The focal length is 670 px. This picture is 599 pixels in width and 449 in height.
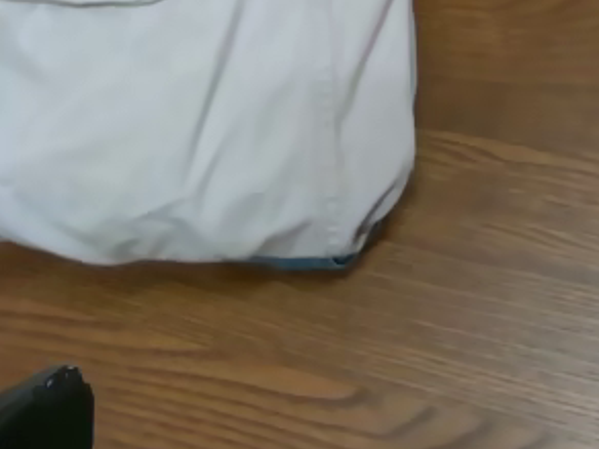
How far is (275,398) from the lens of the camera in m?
0.38

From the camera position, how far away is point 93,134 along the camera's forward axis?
33.5 centimetres

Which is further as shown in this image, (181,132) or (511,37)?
(511,37)

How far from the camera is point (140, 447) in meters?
0.40

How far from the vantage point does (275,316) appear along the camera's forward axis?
39.9 cm

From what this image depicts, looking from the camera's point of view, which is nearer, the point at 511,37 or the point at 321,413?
the point at 321,413

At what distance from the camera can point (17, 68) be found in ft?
1.13

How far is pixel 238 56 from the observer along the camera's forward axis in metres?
0.33

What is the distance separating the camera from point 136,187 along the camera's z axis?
0.33m

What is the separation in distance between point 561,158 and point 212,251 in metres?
0.21

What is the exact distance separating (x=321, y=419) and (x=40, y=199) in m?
0.18

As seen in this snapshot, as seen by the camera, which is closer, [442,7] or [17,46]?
[17,46]

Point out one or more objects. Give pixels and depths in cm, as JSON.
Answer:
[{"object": "beige trousers", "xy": [165, 44], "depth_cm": 33.8}]

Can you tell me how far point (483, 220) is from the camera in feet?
1.25

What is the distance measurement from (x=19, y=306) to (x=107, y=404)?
91mm

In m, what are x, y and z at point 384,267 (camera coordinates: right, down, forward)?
(0.050, 0.025, 0.390)

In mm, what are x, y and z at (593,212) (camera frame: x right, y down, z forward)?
(169, -6, 364)

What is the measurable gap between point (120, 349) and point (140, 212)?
11.9 cm
